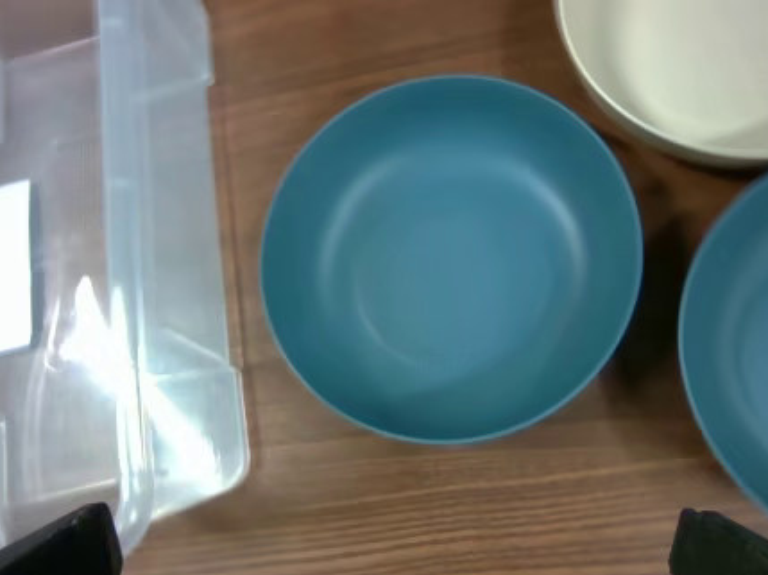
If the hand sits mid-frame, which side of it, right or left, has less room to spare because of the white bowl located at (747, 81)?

Right.

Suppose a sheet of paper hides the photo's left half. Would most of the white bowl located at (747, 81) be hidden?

No.

